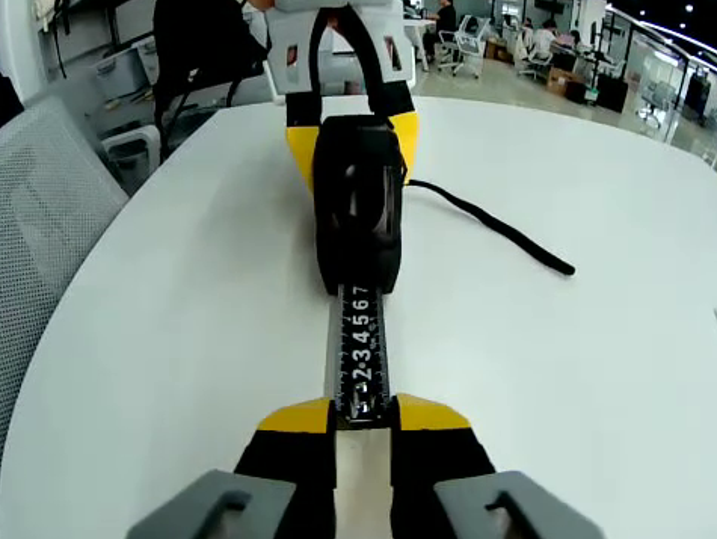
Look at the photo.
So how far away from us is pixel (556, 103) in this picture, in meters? Approx. 2.912m.
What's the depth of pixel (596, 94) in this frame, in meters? Approx. 2.905m.
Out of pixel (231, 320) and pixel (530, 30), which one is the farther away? Pixel (530, 30).
